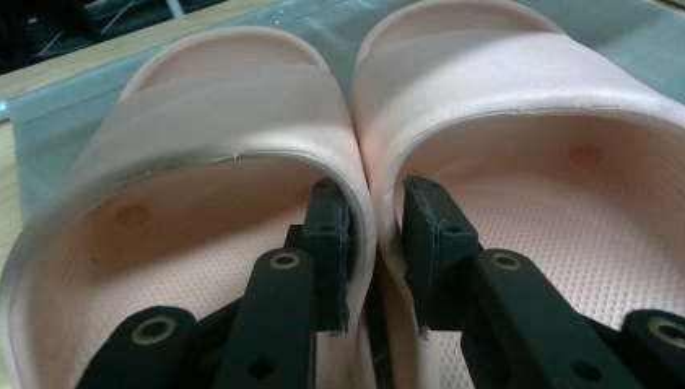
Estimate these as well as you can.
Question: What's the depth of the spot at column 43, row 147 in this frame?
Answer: 21.3 cm

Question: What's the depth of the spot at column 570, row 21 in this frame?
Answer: 25.4 cm

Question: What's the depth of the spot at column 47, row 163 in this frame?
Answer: 20.5 cm

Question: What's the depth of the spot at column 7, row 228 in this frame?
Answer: 18.1 cm

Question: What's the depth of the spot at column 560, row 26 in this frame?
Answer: 25.2 cm

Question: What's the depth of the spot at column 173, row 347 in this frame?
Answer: 5.4 cm

